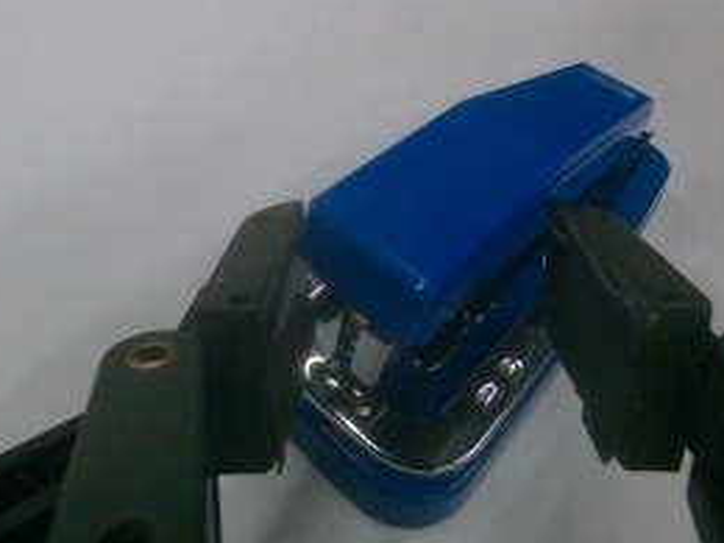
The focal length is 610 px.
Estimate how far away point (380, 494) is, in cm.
11.1
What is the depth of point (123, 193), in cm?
15.9
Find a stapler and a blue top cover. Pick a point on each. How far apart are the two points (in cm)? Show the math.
Stapler: pixel (427, 368), depth ~ 11.0 cm
Blue top cover: pixel (508, 151), depth ~ 9.2 cm
Gap in the image plane ~ 3.9 cm
Depth gap = 11.0 - 9.2 = 1.8 cm
Distance = sqrt(gap in the image plane**2 + depth gap**2) = sqrt(3.9**2 + 1.8**2) = 4.3 cm
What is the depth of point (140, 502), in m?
0.048
